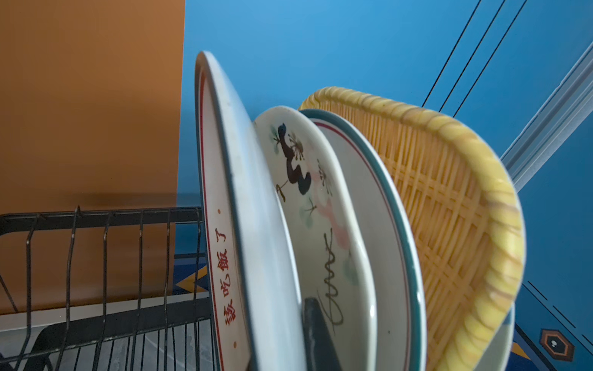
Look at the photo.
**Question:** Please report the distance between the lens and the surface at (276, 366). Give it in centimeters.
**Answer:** About 6.5 cm from the camera.

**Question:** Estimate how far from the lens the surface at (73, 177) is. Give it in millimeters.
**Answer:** Depth: 282 mm.

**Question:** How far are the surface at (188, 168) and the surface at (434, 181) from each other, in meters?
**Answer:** Looks like 0.279 m.

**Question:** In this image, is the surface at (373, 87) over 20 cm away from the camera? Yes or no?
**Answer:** Yes.

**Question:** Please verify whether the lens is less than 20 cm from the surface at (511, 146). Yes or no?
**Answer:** No.

